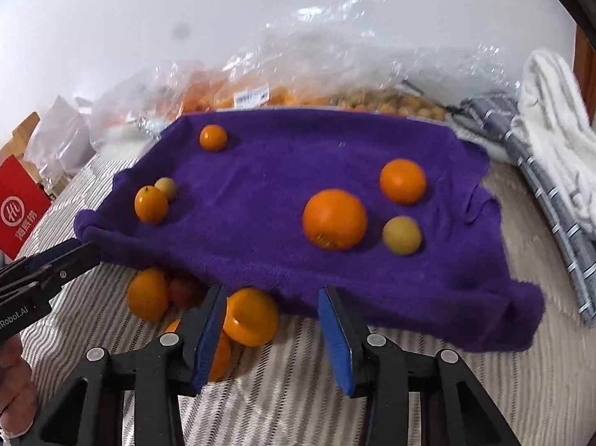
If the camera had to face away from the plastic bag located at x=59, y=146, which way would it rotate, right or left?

right

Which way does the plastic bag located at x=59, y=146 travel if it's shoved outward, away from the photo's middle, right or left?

left

